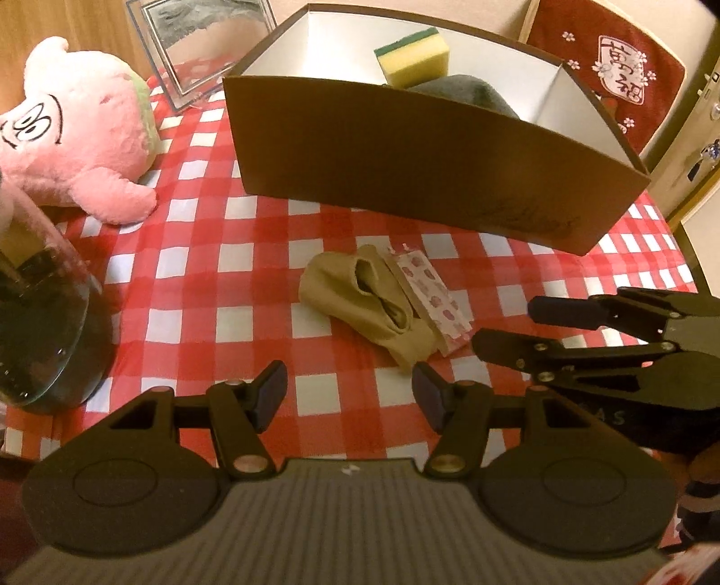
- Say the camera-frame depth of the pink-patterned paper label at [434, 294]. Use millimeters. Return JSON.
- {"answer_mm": 237}
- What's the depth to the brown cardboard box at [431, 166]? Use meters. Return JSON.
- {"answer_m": 0.230}
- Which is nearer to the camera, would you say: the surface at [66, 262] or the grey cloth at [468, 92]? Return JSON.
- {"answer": "surface at [66, 262]"}
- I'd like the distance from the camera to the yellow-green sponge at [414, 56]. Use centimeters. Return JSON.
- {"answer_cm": 26.7}
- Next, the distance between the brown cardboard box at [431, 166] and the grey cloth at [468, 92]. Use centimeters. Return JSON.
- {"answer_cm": 14.7}
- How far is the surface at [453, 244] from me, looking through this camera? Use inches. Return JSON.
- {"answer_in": 10.8}
